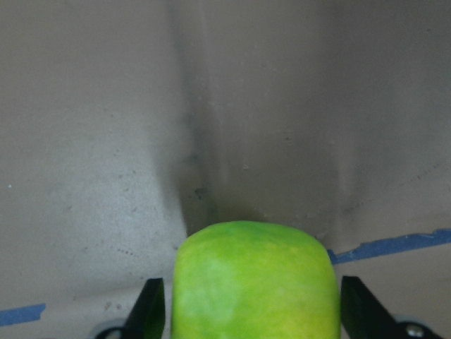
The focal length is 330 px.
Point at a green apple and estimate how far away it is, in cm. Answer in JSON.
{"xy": [252, 280], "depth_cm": 11.9}
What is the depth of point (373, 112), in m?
0.165
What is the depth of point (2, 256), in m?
0.177
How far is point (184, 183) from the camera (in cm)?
17.1
